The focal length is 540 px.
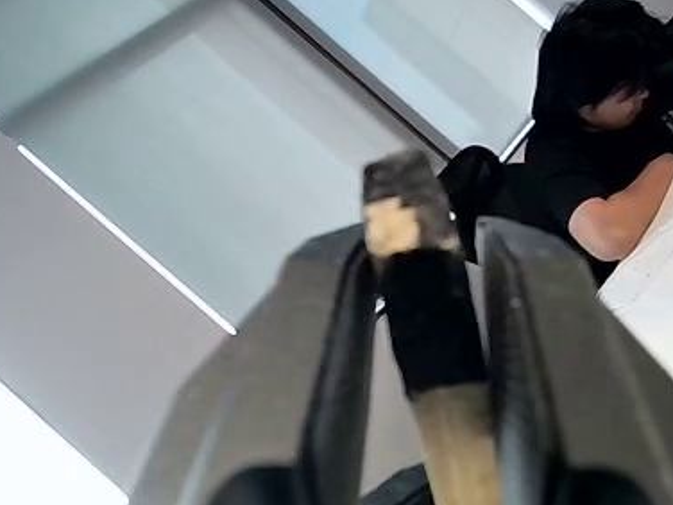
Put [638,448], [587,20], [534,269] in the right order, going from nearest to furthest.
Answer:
[638,448]
[534,269]
[587,20]

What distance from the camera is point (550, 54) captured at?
1.017m

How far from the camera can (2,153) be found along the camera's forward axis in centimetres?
182.4

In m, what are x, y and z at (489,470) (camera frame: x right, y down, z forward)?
(0.024, 0.034, 0.086)

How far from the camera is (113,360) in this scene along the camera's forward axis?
171.4cm

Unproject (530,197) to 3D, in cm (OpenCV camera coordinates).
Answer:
(41.6, -11.7, 111.5)

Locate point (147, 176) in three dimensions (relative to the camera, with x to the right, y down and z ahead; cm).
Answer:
(-65.8, -27.4, 202.6)

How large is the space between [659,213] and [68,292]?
160.6 centimetres

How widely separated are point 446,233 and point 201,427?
0.142ft

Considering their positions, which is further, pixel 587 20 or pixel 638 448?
pixel 587 20

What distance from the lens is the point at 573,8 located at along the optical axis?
984 millimetres

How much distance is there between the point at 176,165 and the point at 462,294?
208.9 centimetres

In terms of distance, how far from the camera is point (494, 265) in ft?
0.268

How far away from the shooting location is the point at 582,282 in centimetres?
7.2

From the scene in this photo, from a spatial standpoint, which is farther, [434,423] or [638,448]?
[434,423]

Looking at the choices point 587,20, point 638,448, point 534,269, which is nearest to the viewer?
point 638,448

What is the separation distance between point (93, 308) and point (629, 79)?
156.9 centimetres

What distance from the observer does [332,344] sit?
70mm

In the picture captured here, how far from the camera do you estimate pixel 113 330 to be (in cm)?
173.5

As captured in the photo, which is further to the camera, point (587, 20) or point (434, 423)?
point (587, 20)

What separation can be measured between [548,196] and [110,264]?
1340mm

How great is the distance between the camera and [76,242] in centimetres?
178.6

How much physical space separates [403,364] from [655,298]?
71.6 centimetres
